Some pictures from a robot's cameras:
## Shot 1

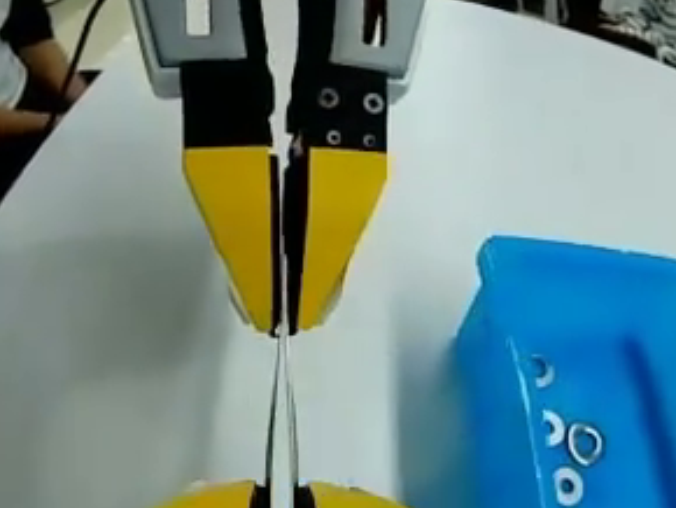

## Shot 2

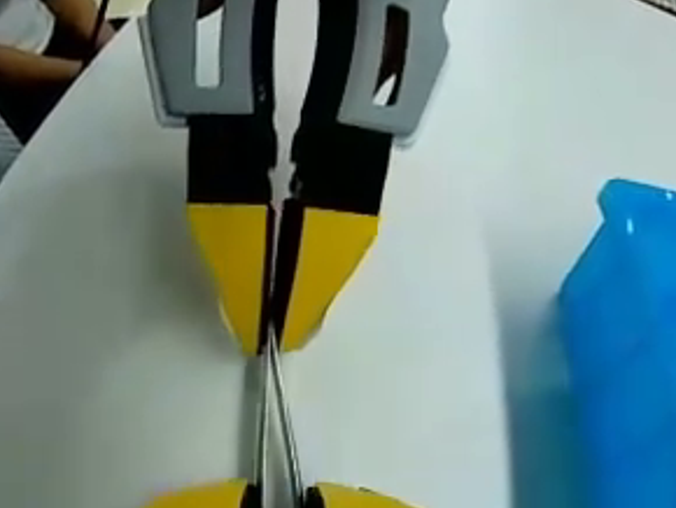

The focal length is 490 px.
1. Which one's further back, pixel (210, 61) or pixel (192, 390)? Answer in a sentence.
Comparing pixel (192, 390) and pixel (210, 61), the more distant object is pixel (192, 390).
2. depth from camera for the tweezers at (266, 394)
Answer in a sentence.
The distance between the lens and the tweezers at (266, 394) is 14 centimetres.
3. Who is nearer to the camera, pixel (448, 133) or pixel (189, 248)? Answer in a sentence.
Comparing pixel (448, 133) with pixel (189, 248), the nearer to the camera is pixel (189, 248).
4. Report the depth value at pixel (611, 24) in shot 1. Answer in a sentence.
Looking through the camera, pixel (611, 24) in shot 1 is about 172 centimetres away.
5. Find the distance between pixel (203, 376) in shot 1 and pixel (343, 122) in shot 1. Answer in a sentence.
The distance separating pixel (203, 376) in shot 1 and pixel (343, 122) in shot 1 is roughly 11 centimetres.
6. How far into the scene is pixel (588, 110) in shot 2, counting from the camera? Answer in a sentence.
The camera is separated from pixel (588, 110) in shot 2 by 28 centimetres.
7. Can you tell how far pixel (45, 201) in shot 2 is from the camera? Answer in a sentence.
The z-distance from the camera to pixel (45, 201) in shot 2 is 18 centimetres.
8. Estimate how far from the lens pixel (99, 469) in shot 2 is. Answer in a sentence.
The image puts pixel (99, 469) in shot 2 at a depth of 12 centimetres.
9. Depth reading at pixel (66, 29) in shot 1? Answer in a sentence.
Looking through the camera, pixel (66, 29) in shot 1 is about 216 centimetres away.
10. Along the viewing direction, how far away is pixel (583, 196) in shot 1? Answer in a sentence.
The z-distance from the camera to pixel (583, 196) in shot 1 is 31 centimetres.
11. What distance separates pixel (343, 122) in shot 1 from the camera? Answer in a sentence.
Pixel (343, 122) in shot 1 lies at roughly 12 centimetres from the camera.
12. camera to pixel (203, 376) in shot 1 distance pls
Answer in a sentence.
Relative to the camera, pixel (203, 376) in shot 1 sits at a depth of 18 centimetres.
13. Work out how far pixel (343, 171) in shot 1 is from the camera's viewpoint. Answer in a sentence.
The estimated depth of pixel (343, 171) in shot 1 from the camera is 12 centimetres.
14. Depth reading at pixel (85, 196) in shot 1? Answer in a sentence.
Pixel (85, 196) in shot 1 appears at a camera distance of 24 centimetres.
